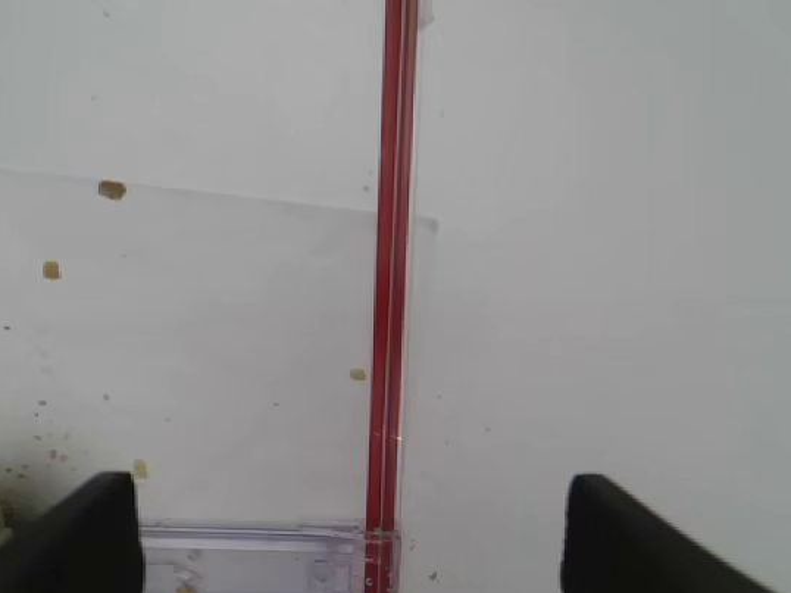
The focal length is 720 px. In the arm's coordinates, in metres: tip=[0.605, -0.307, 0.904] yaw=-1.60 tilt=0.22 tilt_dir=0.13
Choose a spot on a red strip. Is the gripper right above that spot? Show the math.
Red strip: at (394, 81)
Going straight down, the gripper lands at: (364, 363)
Error right in the image ≈ 0.009 m
Error up in the image ≈ 0.095 m
Image right, in the arm's axes = (cos(yaw), sin(yaw)) = (cos(-1.60), sin(-1.60)) = (-0.029, -1.000)
Image up, in the arm's axes = (-sin(yaw), cos(yaw)) = (1.000, -0.029)
Move = error right × image right + error up × image up = 0.009 × (-0.029, -1.000) + 0.095 × (1.000, -0.029) = (0.095, -0.012) m
New position = tip + move = (0.605, -0.307) + (0.095, -0.012) = (0.700, -0.319) m
Distance to move = √(0.095² + (-0.012)²) = 0.096 m
Lined up (within 0.02 m)? 0.096 ≥ 0.02, so no
